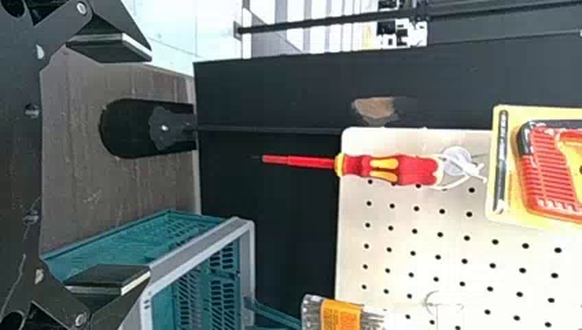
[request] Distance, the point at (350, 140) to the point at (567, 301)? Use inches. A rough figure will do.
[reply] 12
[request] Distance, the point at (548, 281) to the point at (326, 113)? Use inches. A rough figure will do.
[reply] 13
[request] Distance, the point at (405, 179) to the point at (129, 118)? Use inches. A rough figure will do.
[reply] 14
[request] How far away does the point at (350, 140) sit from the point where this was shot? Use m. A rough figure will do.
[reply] 0.39
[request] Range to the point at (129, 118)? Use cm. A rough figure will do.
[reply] 40
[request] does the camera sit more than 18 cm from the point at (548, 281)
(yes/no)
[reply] yes
